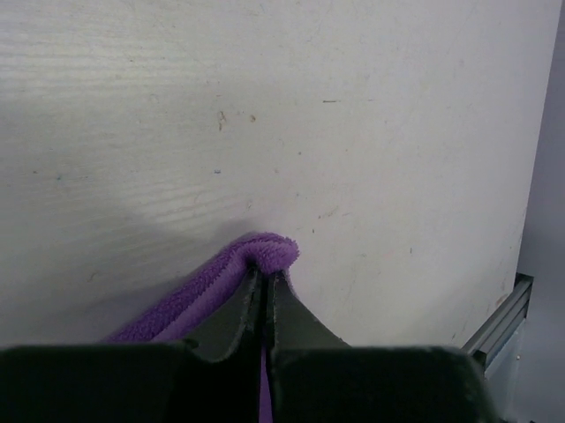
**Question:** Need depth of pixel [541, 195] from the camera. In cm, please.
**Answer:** 49 cm

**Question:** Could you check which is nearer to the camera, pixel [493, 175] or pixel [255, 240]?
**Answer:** Pixel [255, 240]

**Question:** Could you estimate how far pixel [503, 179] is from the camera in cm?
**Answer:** 37 cm

